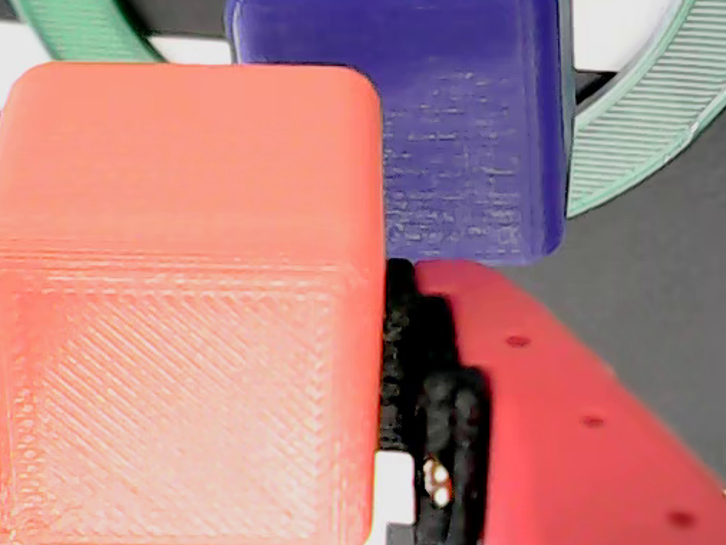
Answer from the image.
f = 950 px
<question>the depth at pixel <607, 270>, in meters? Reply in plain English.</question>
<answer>Pixel <607, 270> appears at a camera distance of 0.109 meters.</answer>
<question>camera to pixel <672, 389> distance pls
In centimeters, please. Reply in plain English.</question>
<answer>The estimated depth of pixel <672, 389> from the camera is 11.5 centimeters.</answer>
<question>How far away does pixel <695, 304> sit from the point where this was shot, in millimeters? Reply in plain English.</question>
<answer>Along the camera's viewing axis, pixel <695, 304> is 110 millimeters out.</answer>
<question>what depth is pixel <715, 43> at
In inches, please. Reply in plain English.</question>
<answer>Pixel <715, 43> lies at roughly 3.8 inches from the camera.</answer>
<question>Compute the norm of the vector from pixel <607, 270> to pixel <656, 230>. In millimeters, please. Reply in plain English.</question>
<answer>Pixel <607, 270> and pixel <656, 230> are 7 millimeters apart.</answer>
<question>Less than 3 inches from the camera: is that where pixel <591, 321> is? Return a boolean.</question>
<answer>False</answer>
